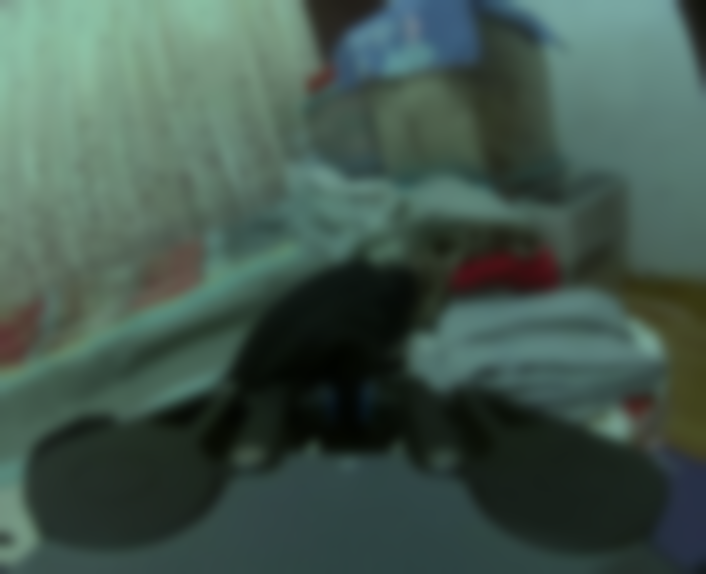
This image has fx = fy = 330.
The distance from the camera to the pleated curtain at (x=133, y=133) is 42 inches.
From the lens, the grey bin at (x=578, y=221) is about 19 inches away.
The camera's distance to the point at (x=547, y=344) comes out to 11 inches.
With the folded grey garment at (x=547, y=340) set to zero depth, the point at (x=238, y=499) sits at -9 inches.
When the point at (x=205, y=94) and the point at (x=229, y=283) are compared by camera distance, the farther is the point at (x=205, y=94).
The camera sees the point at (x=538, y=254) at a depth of 16 inches.
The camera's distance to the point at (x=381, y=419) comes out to 4 inches.
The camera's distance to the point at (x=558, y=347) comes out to 11 inches.
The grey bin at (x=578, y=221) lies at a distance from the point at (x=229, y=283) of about 29 inches.
